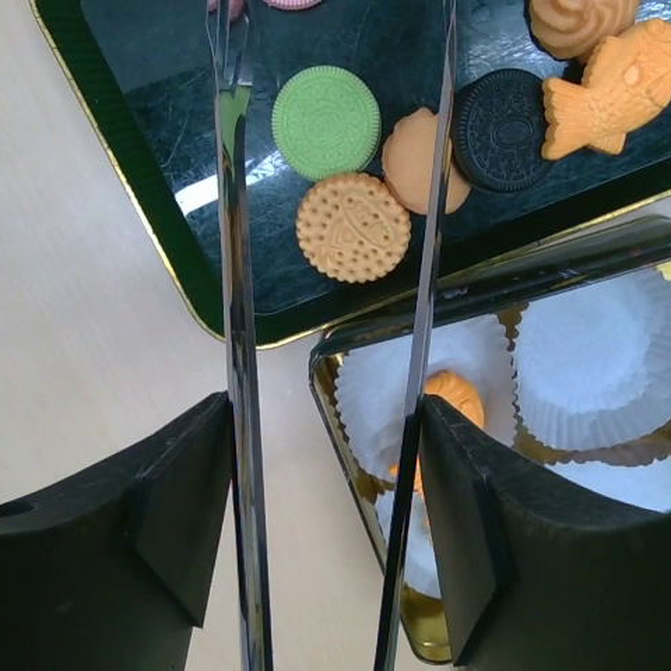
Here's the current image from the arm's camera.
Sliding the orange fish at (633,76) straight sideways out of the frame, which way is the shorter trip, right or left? Right
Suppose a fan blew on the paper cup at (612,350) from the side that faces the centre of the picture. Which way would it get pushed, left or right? Right
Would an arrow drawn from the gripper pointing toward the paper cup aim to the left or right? Right
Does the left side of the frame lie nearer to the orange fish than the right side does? No
